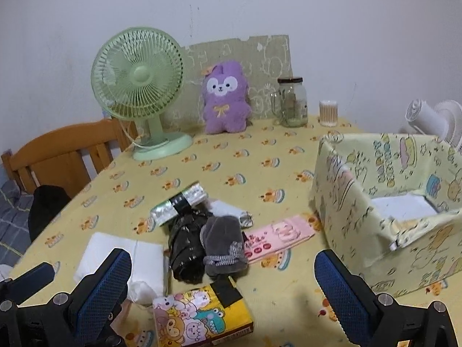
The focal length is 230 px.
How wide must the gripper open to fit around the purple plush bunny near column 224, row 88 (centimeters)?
~12.5 cm

